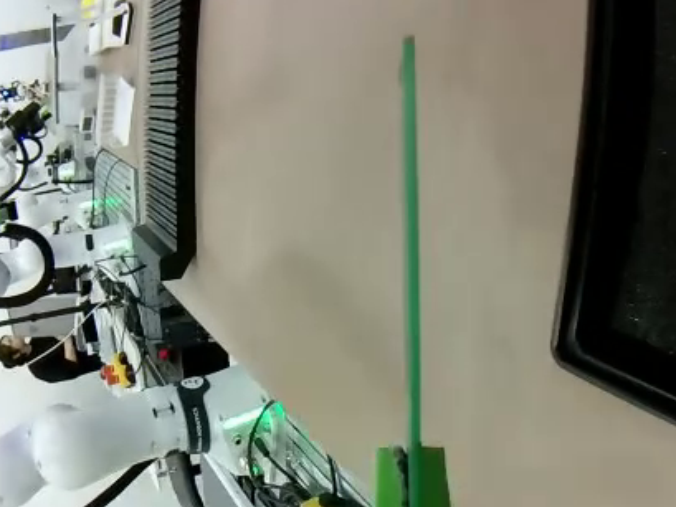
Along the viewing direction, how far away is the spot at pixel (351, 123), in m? approx. 0.392 m
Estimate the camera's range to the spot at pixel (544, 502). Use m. approx. 0.267 m
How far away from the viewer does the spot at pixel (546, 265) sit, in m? approx. 0.258 m
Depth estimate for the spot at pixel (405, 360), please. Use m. approx. 0.365 m
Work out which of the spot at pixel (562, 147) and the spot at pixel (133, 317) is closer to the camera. the spot at pixel (562, 147)
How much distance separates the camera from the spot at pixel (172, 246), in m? approx. 0.730 m
